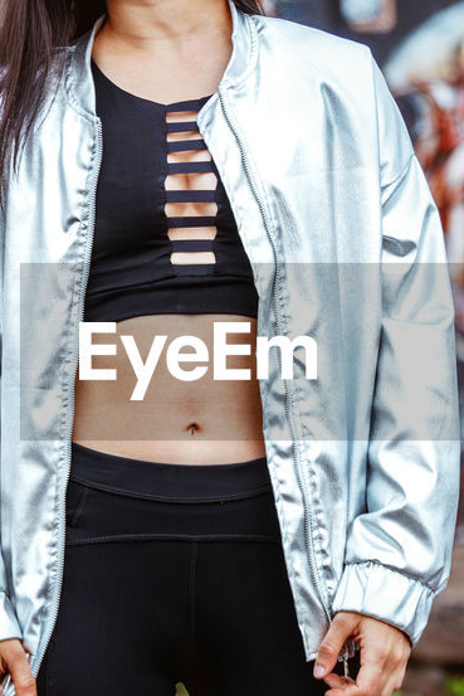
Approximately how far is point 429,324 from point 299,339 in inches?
7.0

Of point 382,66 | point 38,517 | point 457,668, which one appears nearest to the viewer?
point 38,517

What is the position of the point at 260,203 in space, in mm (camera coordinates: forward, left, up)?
(2090, -36, 179)

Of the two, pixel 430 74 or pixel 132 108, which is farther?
pixel 430 74

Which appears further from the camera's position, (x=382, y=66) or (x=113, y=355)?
(x=382, y=66)

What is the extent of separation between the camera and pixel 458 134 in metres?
6.92

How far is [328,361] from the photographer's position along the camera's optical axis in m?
2.08

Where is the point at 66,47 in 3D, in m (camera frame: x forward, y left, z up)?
(2.25, 0.22, 0.40)

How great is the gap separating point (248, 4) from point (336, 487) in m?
0.69

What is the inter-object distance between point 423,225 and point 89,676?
2.31 feet

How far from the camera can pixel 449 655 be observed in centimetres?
584

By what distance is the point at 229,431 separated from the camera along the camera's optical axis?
6.94 ft

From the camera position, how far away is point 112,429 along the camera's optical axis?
83.1 inches

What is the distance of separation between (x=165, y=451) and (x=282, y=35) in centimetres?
58

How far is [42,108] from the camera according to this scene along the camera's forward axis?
2.16 meters

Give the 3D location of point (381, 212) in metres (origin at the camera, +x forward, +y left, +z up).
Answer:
(2.14, -0.19, 0.17)

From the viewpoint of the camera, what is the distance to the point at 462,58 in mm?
6917

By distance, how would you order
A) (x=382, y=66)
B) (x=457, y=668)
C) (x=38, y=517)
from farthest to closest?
1. (x=382, y=66)
2. (x=457, y=668)
3. (x=38, y=517)

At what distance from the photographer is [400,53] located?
6.92 metres

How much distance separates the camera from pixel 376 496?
2096 mm

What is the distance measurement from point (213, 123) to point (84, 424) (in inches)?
16.2

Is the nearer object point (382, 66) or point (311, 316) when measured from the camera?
point (311, 316)

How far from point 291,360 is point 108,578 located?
35 cm
